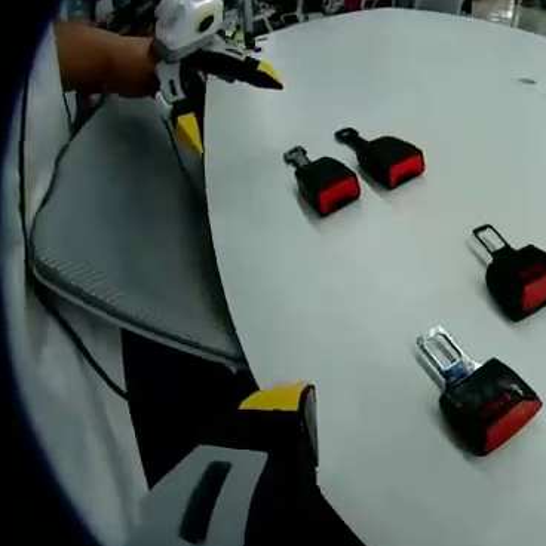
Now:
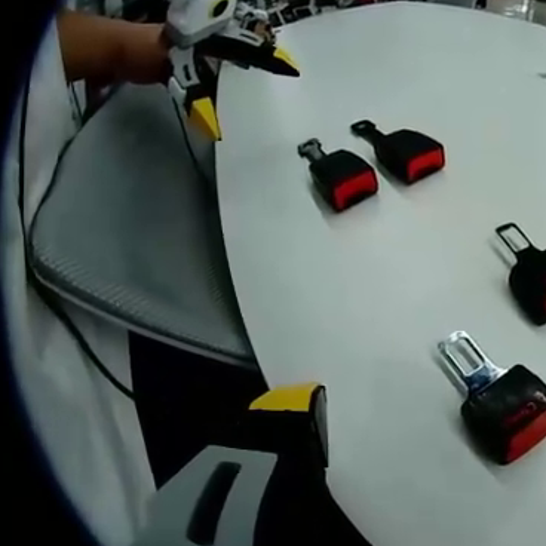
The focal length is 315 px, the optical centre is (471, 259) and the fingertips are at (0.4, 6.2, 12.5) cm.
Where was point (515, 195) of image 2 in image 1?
[493, 197]
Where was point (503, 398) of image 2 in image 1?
[480, 390]
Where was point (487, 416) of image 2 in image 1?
[465, 408]
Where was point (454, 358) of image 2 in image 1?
[432, 353]
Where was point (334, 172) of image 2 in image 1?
[319, 179]
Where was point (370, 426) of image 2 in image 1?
[355, 423]
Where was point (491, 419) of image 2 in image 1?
[469, 412]
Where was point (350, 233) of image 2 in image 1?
[334, 237]
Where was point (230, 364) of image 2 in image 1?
[220, 363]
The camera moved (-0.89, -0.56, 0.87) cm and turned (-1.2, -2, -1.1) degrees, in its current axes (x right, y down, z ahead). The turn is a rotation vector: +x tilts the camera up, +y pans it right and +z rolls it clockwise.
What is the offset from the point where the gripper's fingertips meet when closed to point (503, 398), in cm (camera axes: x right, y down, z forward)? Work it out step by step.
Same point in image 1: (480, 390)
Lens distortion: too large to triangulate
Depth by eye ≈ 17.0 cm
Right of the camera ≈ 1.9 cm
Down from the camera ≈ 8.1 cm
From the fingertips = (right, down, depth) - fingertips = (1.9, 8.1, 17.0) - (0.4, 6.2, 12.5) = (1.5, 1.9, 4.5) cm
Between the fingers? no
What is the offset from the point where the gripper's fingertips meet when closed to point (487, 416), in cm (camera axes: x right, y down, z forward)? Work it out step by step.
Same point in image 1: (465, 408)
Lens distortion: too large to triangulate
Depth by eye ≈ 16.4 cm
Right of the camera ≈ 0.9 cm
Down from the camera ≈ 8.9 cm
From the fingertips = (right, down, depth) - fingertips = (0.9, 8.9, 16.4) - (0.4, 6.2, 12.5) = (0.5, 2.7, 3.9) cm
Between the fingers? no
